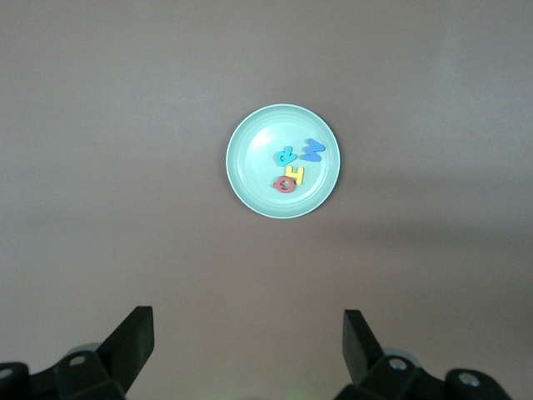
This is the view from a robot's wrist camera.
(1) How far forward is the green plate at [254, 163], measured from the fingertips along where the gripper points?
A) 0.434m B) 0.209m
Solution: A
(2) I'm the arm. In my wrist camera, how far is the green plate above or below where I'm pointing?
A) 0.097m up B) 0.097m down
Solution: A
